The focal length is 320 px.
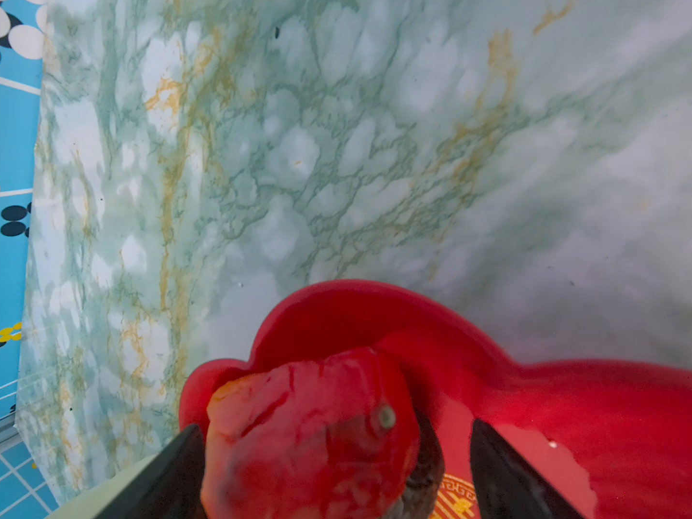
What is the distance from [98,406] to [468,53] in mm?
417

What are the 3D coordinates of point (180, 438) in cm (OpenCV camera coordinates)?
(-4.1, 4.2, 8.0)

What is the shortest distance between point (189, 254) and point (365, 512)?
0.175m

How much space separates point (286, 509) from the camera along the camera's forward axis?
7.0 cm

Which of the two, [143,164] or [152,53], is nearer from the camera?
[152,53]

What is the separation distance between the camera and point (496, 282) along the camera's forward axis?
120 millimetres

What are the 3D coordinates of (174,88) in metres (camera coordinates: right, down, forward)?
(-0.096, -0.090, 0.176)

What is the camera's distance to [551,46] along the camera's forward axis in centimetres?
9.9

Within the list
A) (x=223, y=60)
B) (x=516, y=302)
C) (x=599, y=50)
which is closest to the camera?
(x=599, y=50)

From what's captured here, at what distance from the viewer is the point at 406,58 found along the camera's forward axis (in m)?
0.118

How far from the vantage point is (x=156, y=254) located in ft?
0.713

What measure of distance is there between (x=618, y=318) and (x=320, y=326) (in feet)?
0.310

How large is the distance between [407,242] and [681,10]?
9.4 centimetres

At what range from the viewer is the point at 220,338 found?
7.99 inches

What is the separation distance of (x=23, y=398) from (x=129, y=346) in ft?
1.170

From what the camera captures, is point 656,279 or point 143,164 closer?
point 656,279

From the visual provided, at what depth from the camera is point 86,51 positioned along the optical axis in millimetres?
207

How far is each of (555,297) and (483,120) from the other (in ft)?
0.202

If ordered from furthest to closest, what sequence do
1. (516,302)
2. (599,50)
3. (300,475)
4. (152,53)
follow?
(152,53), (516,302), (599,50), (300,475)

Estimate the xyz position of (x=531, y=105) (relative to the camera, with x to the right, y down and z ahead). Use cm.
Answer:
(5.9, -4.6, 10.4)

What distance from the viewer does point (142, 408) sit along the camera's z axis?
27.6 cm

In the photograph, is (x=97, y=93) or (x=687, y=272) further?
(x=97, y=93)

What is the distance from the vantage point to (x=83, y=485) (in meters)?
0.398
